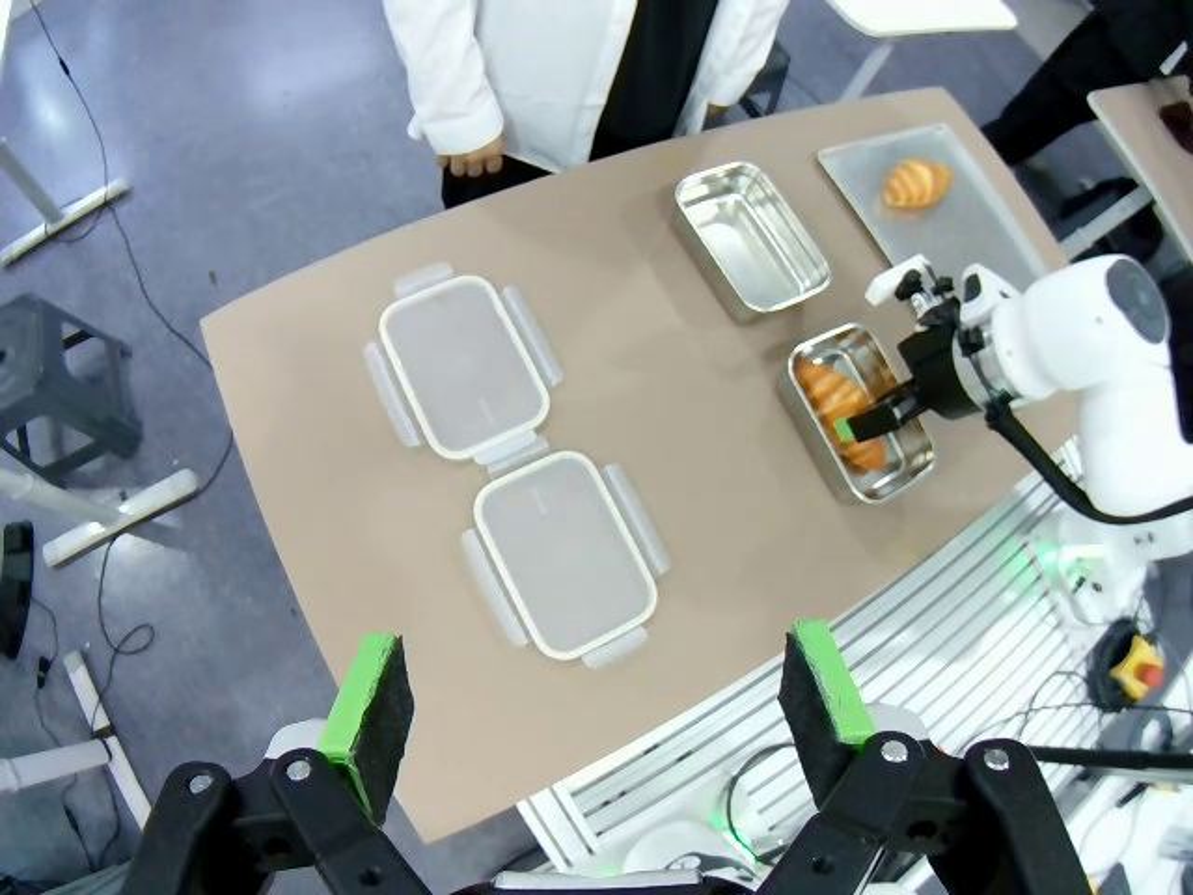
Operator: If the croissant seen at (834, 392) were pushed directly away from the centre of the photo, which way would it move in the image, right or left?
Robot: right
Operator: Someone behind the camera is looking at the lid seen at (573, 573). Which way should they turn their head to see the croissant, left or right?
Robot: right
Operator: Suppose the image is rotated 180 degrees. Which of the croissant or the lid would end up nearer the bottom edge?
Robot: the croissant
